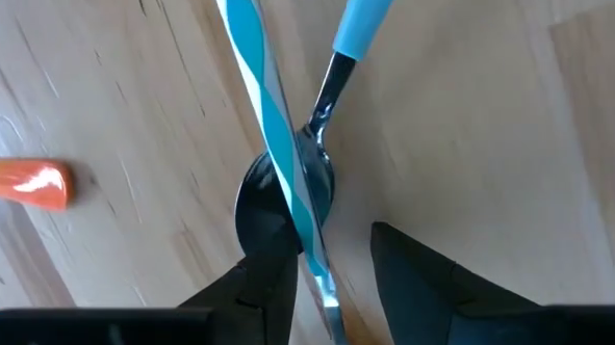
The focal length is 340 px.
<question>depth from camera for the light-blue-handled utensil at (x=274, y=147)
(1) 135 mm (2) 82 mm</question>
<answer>(2)</answer>
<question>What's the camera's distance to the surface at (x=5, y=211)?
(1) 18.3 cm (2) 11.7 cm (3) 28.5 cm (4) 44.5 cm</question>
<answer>(2)</answer>
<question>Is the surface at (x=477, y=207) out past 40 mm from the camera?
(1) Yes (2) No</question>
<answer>(1)</answer>
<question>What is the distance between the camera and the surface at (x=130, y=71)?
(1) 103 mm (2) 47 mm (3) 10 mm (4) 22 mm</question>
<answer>(1)</answer>
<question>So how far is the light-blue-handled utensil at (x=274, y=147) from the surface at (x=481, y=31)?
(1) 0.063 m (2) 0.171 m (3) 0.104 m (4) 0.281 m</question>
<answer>(1)</answer>
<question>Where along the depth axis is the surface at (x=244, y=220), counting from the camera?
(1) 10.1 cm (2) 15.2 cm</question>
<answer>(1)</answer>
